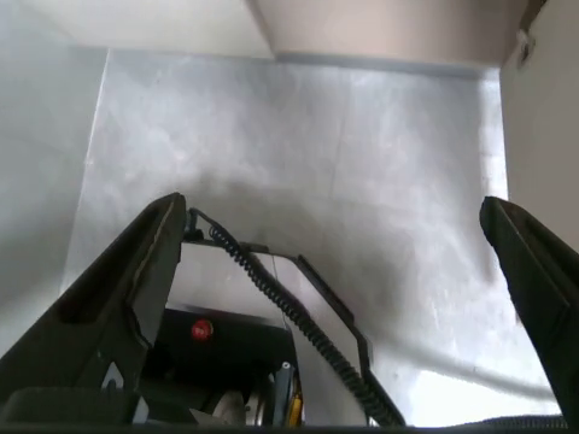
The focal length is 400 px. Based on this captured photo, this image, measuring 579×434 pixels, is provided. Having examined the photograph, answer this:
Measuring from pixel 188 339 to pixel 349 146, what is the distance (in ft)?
1.59

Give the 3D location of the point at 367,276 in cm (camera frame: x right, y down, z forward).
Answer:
(15.6, 12.2, 79.1)

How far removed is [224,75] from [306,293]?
56.5 centimetres

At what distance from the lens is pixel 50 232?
0.89m

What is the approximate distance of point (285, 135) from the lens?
33.49 inches

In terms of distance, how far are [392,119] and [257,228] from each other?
1.188 feet

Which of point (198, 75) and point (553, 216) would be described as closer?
point (553, 216)

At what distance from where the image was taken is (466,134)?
77.2cm

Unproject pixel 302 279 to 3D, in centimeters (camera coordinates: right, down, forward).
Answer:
(1.7, 8.9, 56.1)

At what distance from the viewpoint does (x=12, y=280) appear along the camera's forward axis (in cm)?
82.6

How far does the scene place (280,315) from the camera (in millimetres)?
554

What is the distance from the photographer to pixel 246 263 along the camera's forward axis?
0.56 meters

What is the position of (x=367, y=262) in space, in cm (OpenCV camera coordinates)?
(15.6, 9.3, 79.3)

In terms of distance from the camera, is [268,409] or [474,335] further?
[474,335]

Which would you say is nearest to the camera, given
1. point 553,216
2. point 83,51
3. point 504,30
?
point 553,216

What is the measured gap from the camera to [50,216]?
0.88 metres

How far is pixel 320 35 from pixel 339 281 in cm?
47.4

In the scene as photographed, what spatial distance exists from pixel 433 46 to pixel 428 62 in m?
0.03

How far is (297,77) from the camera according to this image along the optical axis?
852mm

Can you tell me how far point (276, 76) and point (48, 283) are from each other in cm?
69.9

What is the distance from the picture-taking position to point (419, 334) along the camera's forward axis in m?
0.76

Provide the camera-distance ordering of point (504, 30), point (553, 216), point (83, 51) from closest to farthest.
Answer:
point (553, 216), point (504, 30), point (83, 51)
